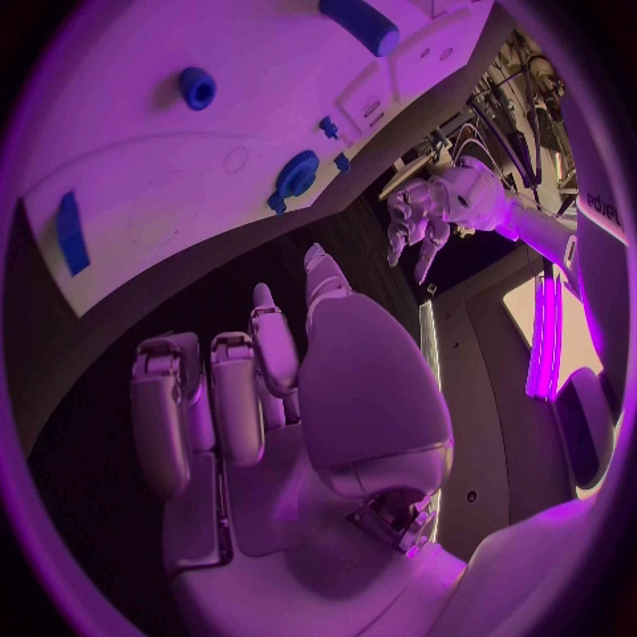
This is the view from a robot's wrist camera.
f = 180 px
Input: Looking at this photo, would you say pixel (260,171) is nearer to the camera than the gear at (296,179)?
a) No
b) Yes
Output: b)
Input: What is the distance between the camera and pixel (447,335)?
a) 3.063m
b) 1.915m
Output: b)
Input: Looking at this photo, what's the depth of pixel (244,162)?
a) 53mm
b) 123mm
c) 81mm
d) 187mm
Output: b)
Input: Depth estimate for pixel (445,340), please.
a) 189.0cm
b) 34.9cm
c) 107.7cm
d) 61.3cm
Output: a)
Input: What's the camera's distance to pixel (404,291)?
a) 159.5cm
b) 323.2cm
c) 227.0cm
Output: c)
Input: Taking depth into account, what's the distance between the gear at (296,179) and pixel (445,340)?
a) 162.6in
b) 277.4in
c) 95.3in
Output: c)
